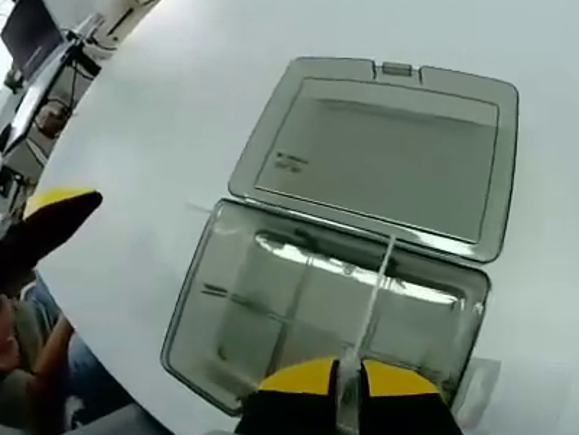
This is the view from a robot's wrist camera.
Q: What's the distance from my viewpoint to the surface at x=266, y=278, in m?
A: Approximately 0.208 m.
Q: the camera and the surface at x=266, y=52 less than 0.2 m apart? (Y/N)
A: N.
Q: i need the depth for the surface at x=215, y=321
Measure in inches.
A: Approximately 8.1 in.
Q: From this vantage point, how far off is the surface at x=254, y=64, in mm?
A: Approximately 306 mm.
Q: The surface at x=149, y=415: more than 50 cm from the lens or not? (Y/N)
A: N.
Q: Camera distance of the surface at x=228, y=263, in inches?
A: Approximately 8.1 in.
